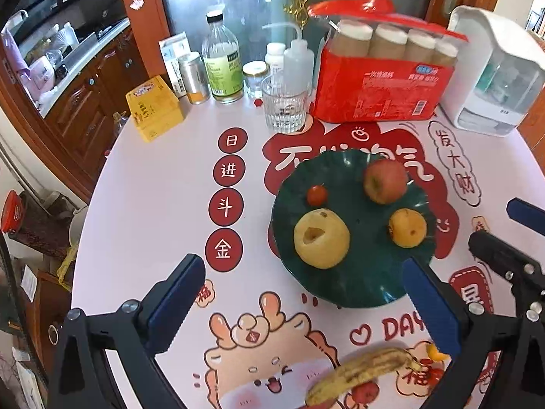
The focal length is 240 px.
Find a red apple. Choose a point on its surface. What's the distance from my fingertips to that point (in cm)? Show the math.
Where the fingertips would meet: pixel (300, 251), depth ~ 13.1 cm
Red apple: pixel (386, 178), depth ~ 31.2 cm
Ahead = object depth - fingertip depth = 31.2 - 13.1 = 18.1 cm
Right of the fingertips ~ 11.9 cm
Down from the fingertips ~ -5.1 cm
Straight-line distance = sqrt(ahead**2 + right**2 + down**2) = sqrt(18.1**2 + 11.9**2 + (-5.1)**2) = 22.3 cm
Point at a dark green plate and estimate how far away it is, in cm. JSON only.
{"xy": [367, 278], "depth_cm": 28.8}
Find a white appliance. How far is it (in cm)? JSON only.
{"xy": [477, 99], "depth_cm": 36.4}
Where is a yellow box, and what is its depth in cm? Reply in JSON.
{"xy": [156, 112], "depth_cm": 38.5}
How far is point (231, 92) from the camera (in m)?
0.44
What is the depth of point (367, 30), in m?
0.29
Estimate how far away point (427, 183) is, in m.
0.38
